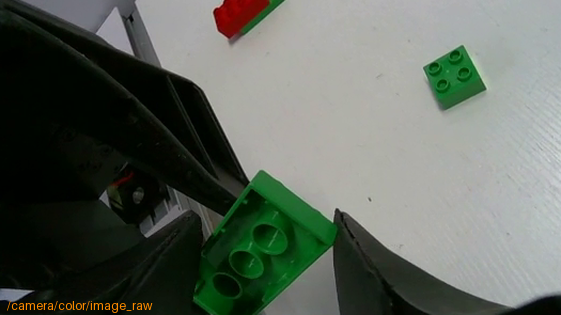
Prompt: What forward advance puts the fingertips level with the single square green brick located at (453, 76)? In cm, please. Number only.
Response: 16.3

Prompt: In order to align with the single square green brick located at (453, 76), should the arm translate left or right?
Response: right

